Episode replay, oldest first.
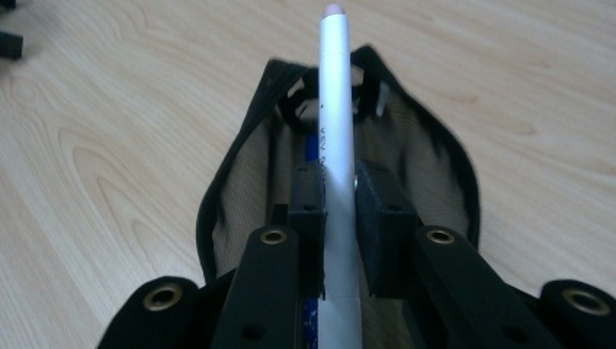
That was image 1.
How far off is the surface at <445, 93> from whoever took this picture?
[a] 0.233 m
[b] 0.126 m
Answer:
a
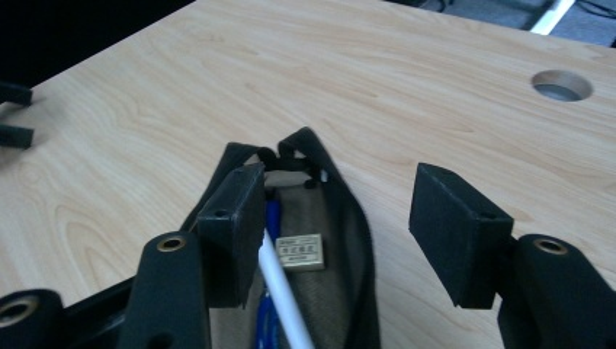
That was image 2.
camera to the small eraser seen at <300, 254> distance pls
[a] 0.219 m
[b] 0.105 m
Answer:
a
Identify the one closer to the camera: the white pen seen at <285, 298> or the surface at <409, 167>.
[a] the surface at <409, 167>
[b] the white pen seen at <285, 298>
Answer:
b
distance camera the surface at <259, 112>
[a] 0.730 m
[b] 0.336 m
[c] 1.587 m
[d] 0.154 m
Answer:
b
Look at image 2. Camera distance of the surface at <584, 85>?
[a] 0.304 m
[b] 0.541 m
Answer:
a
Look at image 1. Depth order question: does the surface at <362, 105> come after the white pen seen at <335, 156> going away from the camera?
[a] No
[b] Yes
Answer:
b
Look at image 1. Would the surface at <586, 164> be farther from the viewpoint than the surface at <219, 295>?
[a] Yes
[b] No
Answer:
a
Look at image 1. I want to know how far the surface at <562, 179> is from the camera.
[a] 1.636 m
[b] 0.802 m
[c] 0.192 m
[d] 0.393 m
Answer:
c
